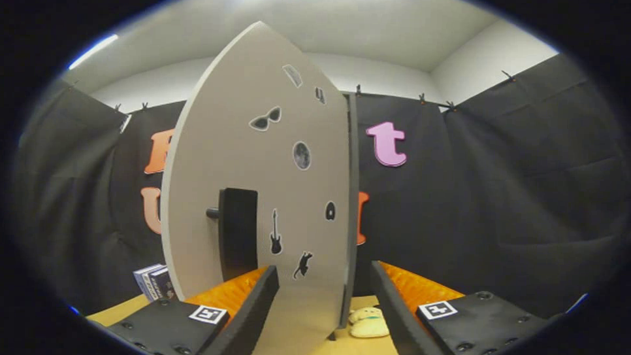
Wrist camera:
[request] How far is the spot at pixel (413, 310) from me, looking through this camera? Reply in plain English.
[reply] The camera is 77 mm from the spot at pixel (413, 310).
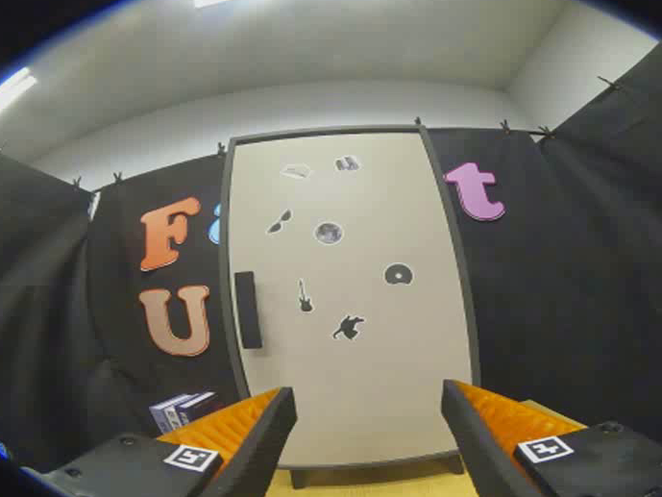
[request] How far is the spot at pixel (404, 269) from me, looking through this camera? Reply in plain English.
[reply] The camera is 488 mm from the spot at pixel (404, 269).
